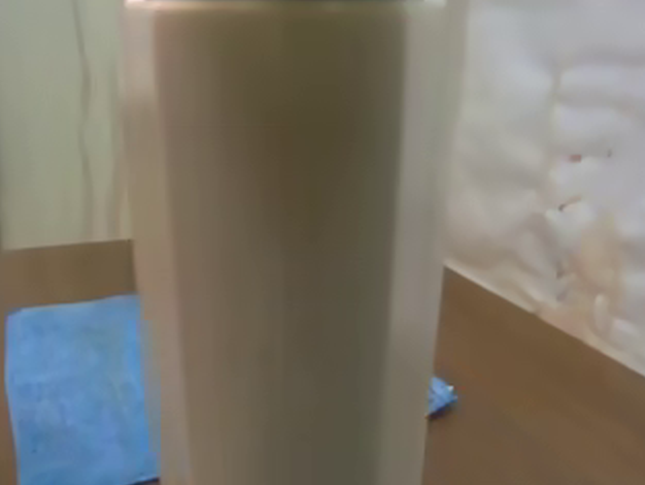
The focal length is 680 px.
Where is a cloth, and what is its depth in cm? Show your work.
Pixel: (75, 380)
Endpoints: (11, 410), (142, 394)
Apparent size = √((142 - 11)² + (410 - 394)²) = 132 px
True size ≈ 9.4 cm
Distance from the camera = focal length × true size / apparent size = 680 × 9.4 / 132 = 48.4 cm
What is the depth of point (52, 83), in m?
1.422
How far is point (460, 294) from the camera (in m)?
0.726
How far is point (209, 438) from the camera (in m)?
0.061
